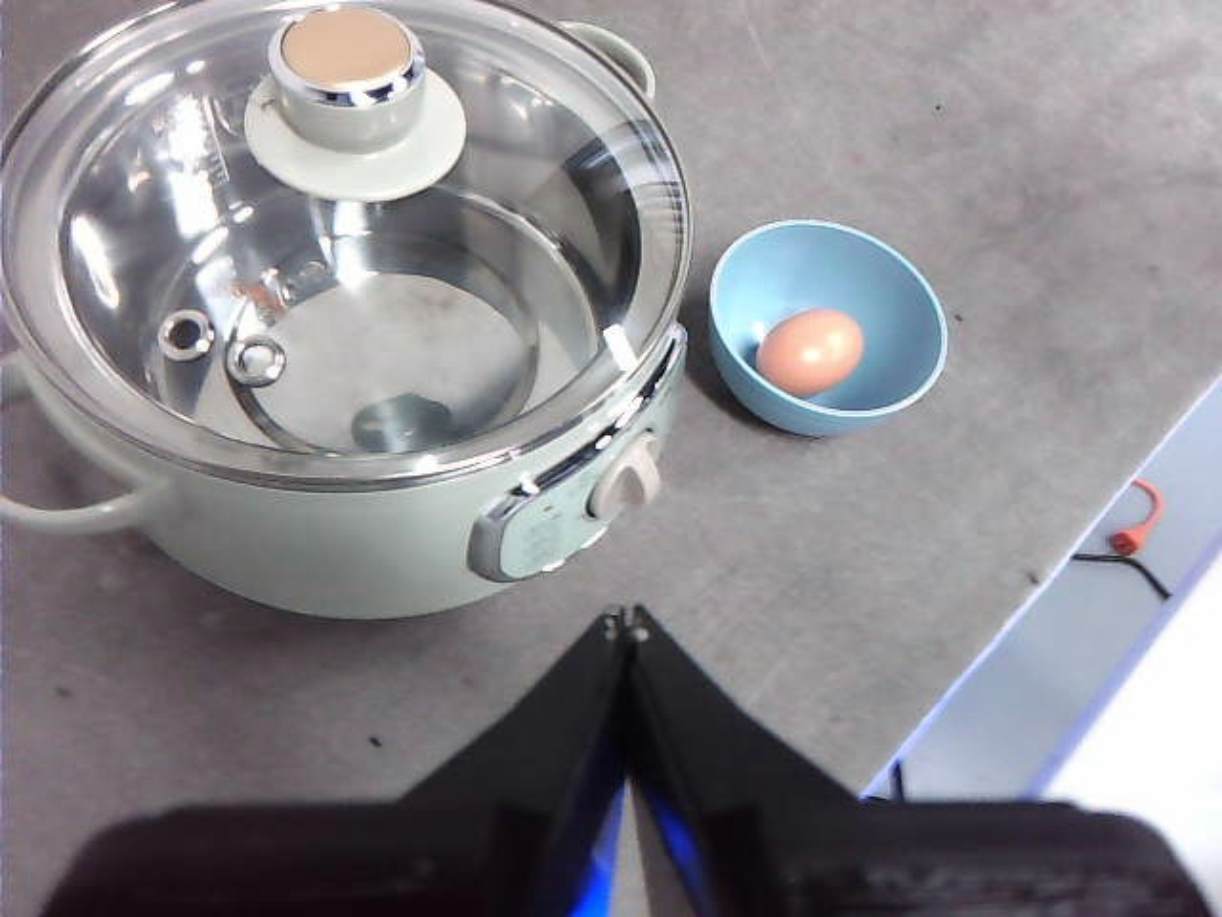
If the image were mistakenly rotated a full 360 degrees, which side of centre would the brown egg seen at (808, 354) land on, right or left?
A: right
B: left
A
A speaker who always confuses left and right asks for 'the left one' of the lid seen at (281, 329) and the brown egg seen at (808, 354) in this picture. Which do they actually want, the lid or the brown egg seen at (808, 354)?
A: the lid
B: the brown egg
B
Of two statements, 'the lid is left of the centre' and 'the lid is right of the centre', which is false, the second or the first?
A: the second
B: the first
A
